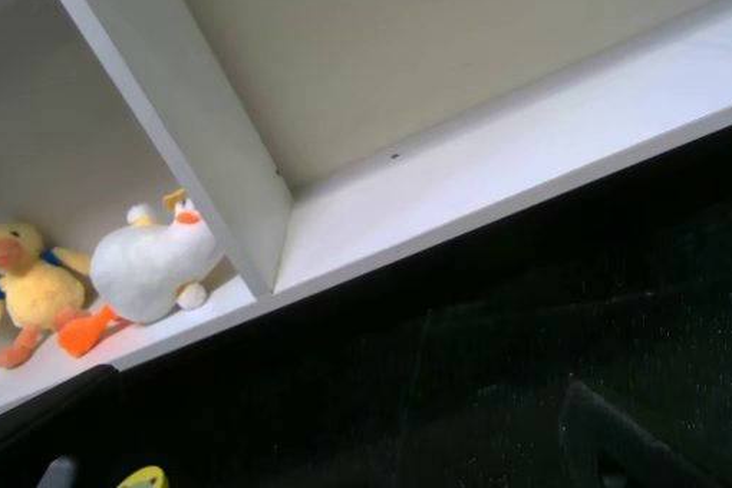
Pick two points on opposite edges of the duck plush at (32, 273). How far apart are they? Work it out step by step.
Actual span ≈ 12.6 cm
Edges: (31, 354), (34, 228)
Span in pixels = √((34 − 31)² + (354 − 228)²) = 126 px
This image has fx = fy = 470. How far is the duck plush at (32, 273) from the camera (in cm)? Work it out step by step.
Distance from the camera = focal length × actual span ÷ span in pixels = 470 × 12.6 ÷ 126 = 47.0 cm
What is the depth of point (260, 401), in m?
0.39
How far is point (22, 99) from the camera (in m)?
0.43
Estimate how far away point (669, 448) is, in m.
0.07
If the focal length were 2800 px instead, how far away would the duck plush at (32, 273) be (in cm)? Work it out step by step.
Distance from the camera = focal length × actual span ÷ span in pixels = 2800 × 12.6 ÷ 126 = 280.0 cm
